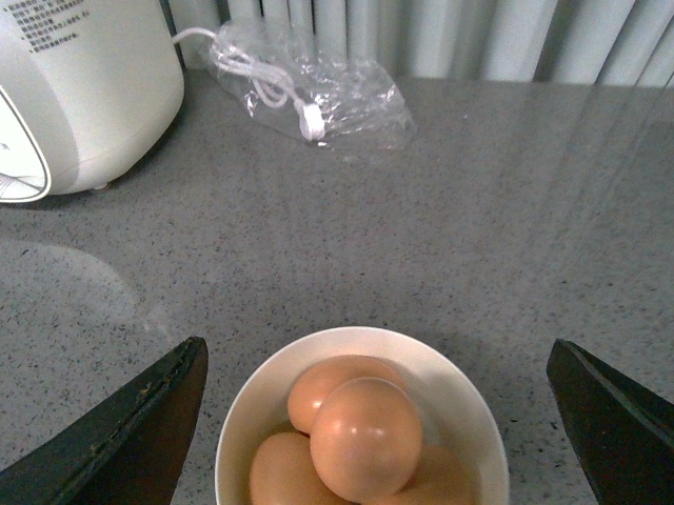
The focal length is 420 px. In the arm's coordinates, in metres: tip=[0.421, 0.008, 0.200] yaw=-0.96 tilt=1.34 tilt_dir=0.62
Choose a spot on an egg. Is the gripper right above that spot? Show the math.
Egg: at (365, 431)
Where the gripper would land: (367, 455)
Error right in the picture: about 0.000 m
Error up in the picture: about 0.006 m
Picture right, in the arm's axes = (cos(yaw), sin(yaw)) = (cos(-0.96), sin(-0.96)) = (0.574, -0.819)
Picture up, in the arm's axes = (-sin(yaw), cos(yaw)) = (0.819, 0.574)
Move = error right * picture right + error up * picture up = 0.000 * (0.574, -0.819) + 0.006 * (0.819, 0.574) = (0.005, 0.003) m
Goal = tip + move = (0.421, 0.008) + (0.005, 0.003) = (0.426, 0.011) m
Distance to move = sqrt(0.005^2 + 0.003^2) = 0.006 m
Lined up (within 0.02 m)? 0.006 < 0.02, so yes
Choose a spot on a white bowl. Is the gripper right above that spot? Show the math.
White bowl: at (457, 418)
Where the gripper would land: (367, 455)
Error right in the picture: about 0.042 m
Error up in the picture: about 0.030 m
Picture right, in the arm's axes = (cos(yaw), sin(yaw)) = (cos(-0.96), sin(-0.96)) = (0.574, -0.819)
Picture up, in the arm's axes = (-sin(yaw), cos(yaw)) = (0.819, 0.574)
Move = error right * picture right + error up * picture up = 0.042 * (0.574, -0.819) + 0.030 * (0.819, 0.574) = (0.049, -0.017) m
Goal = tip + move = (0.421, 0.008) + (0.049, -0.017) = (0.470, -0.009) m
Distance to move = sqrt(0.049^2 + (-0.017)^2) = 0.052 m
Lined up (within 0.02 m)? 0.052 >= 0.02, so no
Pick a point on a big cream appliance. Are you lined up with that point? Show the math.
Big cream appliance: at (92, 74)
Where the gripper would land: (367, 455)
Error right in the picture: about -0.178 m
Error up in the picture: about 0.232 m
Picture right, in the arm's axes = (cos(yaw), sin(yaw)) = (cos(-0.96), sin(-0.96)) = (0.574, -0.819)
Picture up, in the arm's axes = (-sin(yaw), cos(yaw)) = (0.819, 0.574)
Move = error right * picture right + error up * picture up = -0.178 * (0.574, -0.819) + 0.232 * (0.819, 0.574) = (0.088, 0.279) m
Goal = tip + move = (0.421, 0.008) + (0.088, 0.279) = (0.509, 0.287) m
Distance to move = sqrt(0.088^2 + 0.279^2) = 0.293 m
Lined up (within 0.02 m)? 0.293 >= 0.02, so no
